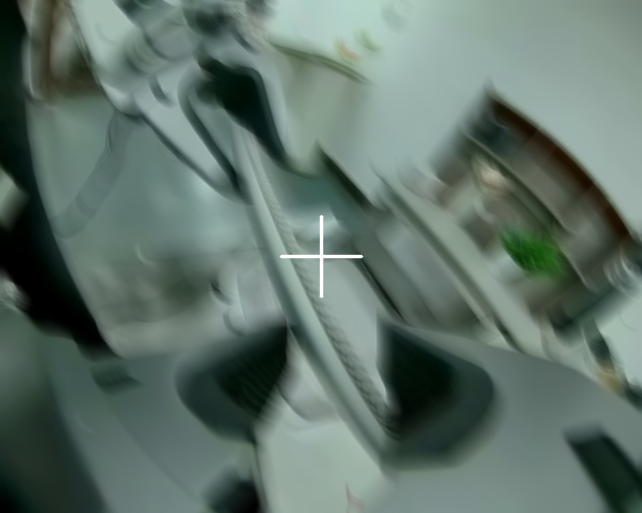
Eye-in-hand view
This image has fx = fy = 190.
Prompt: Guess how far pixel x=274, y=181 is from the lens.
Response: approximately 1141 mm

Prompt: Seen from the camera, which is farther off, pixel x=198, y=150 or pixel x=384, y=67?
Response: pixel x=384, y=67

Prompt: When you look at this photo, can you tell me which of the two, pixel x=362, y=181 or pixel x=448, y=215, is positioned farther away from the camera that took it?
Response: pixel x=362, y=181

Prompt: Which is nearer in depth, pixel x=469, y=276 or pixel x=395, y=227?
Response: pixel x=469, y=276

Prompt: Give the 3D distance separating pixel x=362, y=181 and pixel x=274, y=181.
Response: approximately 636 mm

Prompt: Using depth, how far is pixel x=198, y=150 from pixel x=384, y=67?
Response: approximately 1564 mm

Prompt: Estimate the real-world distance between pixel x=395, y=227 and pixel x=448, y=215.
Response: approximately 382 mm

